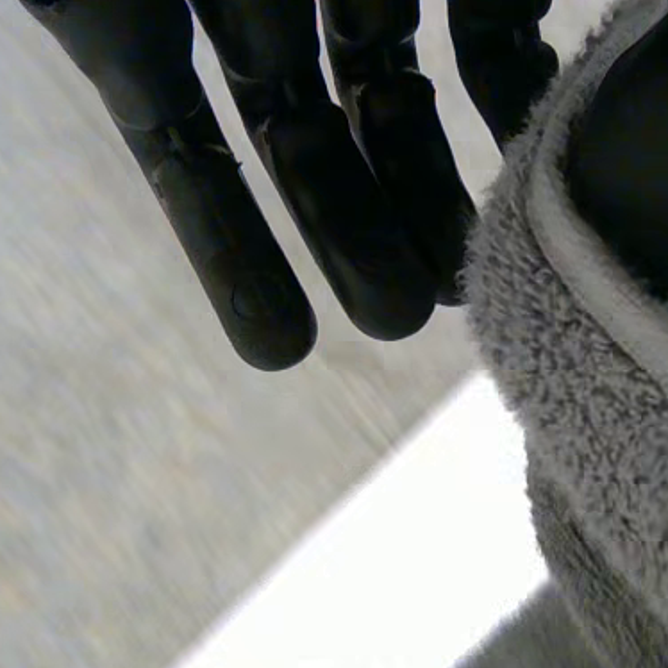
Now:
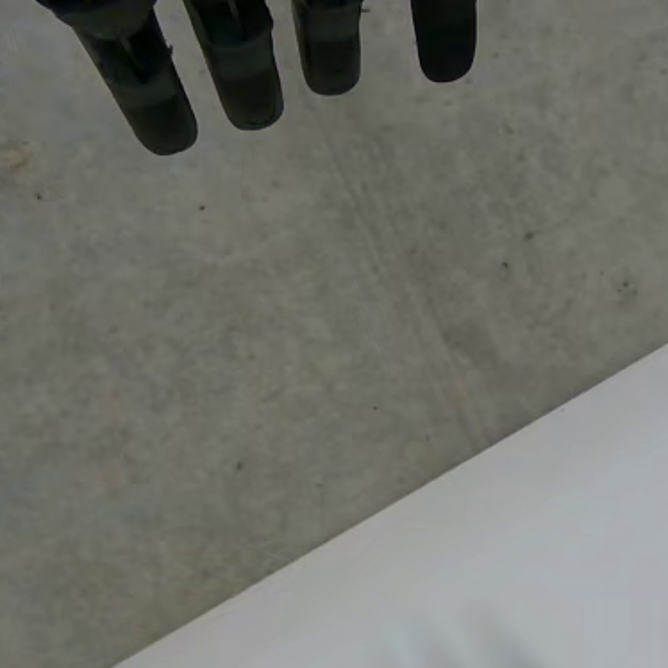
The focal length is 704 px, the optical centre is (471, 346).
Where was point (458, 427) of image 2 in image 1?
[361, 441]
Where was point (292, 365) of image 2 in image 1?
[179, 424]
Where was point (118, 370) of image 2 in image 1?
out of view
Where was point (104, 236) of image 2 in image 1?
out of view
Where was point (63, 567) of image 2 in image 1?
out of view
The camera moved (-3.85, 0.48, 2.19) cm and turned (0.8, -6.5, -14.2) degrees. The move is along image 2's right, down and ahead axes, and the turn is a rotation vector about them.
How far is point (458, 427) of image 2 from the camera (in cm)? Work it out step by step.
Same point in image 1: (361, 441)
Lens distortion: small
With the camera's turn undone = (361, 441) rotated by (-0.8, 6.5, 14.2) degrees = (420, 430)
Disparity in x = 420 - 458 = -38 px
Pixels from centre = 420 - 471 = -51 px
Depth = (focal length * move right - pixels from centre * move ahead) / disparity = (704 * (-3.85) - (-51) * 2.19) / (-38) = (-2710.4 - (-111.69)) / (-38) = -2598.71 / (-38) = 68.4 cm
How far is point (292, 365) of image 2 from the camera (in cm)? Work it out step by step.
Same point in image 1: (179, 424)
Lens distortion: small
With the camera's turn undone = (179, 424) rotated by (-0.8, 6.5, 14.2) degrees = (257, 369)
Disparity in x = 257 - 292 = -35 px
Pixels from centre = 257 - 471 = -214 px
Depth = (focal length * move right - pixels from centre * move ahead) / disparity = (704 * (-3.85) - (-214) * 2.19) / (-35) = (-2710.4 - (-468.66)) / (-35) = -2241.74 / (-35) = 64.0 cm
